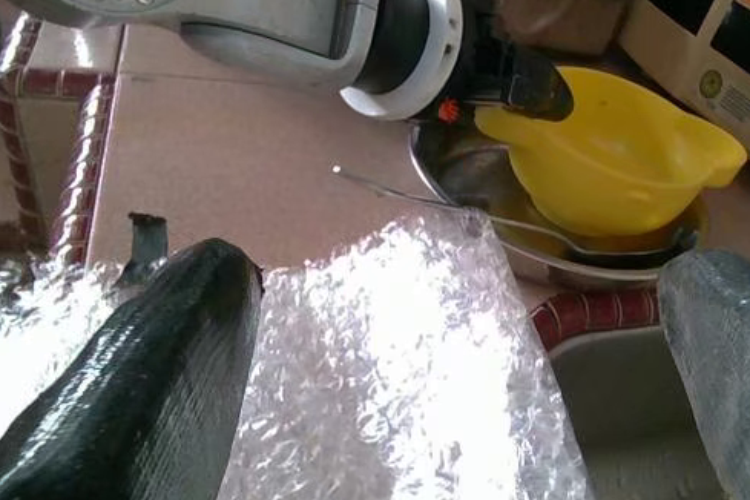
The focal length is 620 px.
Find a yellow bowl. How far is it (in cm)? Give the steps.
Pixel: (678, 154)
Endpoints: (560, 69), (671, 220)
Span in the image = √((671 − 560)² + (220 − 69)²) = 187 px
Physical span ≈ 10.4 cm
Distance = focal length × physical span ÷ span in the image = 620 × 10.4 ÷ 187 = 34.5 cm
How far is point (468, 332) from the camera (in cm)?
21.7
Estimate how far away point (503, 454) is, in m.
0.181
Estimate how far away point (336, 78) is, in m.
0.221
